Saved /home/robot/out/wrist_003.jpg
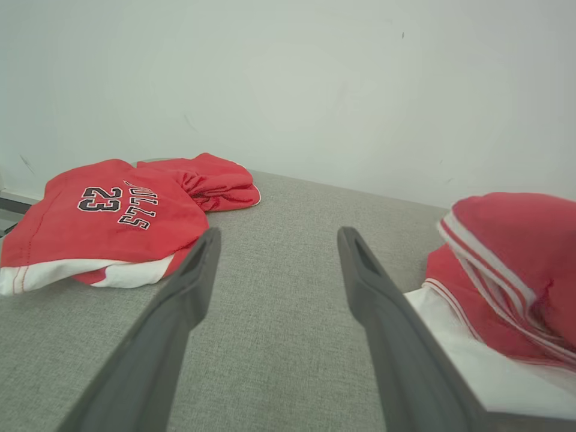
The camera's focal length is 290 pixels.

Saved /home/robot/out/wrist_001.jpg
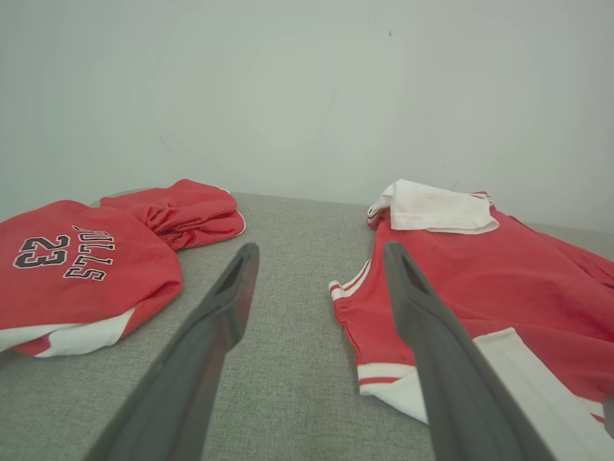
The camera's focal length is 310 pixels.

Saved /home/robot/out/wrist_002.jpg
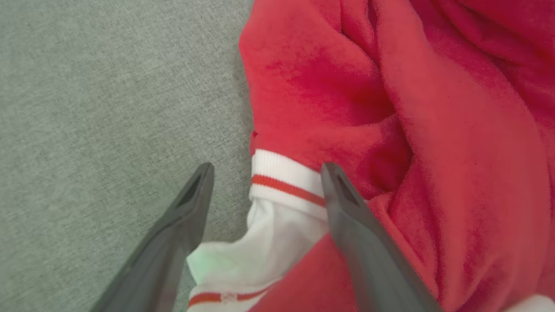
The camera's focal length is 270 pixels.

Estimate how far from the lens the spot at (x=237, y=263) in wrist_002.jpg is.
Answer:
Around 9.8 centimetres
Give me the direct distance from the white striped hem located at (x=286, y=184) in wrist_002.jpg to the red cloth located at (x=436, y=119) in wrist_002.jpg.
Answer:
Around 6.6 centimetres
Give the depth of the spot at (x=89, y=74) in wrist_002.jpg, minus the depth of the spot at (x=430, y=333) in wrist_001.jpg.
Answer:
5.6 centimetres
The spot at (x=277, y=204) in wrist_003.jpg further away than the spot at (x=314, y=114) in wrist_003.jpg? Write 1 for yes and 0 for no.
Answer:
0
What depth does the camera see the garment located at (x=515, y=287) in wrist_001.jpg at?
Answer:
Around 27.2 centimetres
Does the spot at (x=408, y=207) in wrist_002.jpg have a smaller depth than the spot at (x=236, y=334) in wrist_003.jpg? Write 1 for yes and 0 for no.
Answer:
1
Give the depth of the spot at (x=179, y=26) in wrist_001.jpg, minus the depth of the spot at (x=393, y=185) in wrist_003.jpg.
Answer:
-11.2 centimetres
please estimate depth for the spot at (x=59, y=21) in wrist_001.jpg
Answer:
Around 53.2 centimetres
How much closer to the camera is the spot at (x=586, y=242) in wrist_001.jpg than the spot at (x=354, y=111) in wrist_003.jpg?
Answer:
17.5 centimetres
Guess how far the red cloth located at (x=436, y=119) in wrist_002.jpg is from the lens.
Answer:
Around 10.8 centimetres
